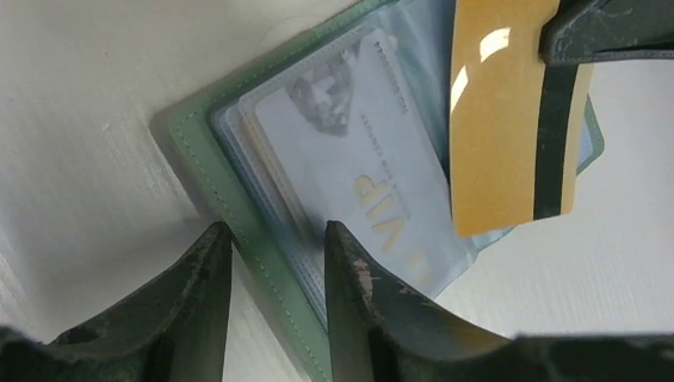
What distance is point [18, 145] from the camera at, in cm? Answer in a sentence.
From the lens, point [18, 145] is about 12.0 centimeters away.
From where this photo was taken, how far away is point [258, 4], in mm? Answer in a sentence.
The distance from the camera to point [258, 4] is 150 millimeters.
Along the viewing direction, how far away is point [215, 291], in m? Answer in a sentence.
Point [215, 291] has a depth from the camera of 0.103 meters.
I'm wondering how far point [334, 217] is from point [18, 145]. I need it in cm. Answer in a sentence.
The real-world distance between point [18, 145] and point [334, 217] is approximately 8.7 centimeters.
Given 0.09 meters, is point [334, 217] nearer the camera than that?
No
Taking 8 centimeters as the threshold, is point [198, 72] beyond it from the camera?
Yes
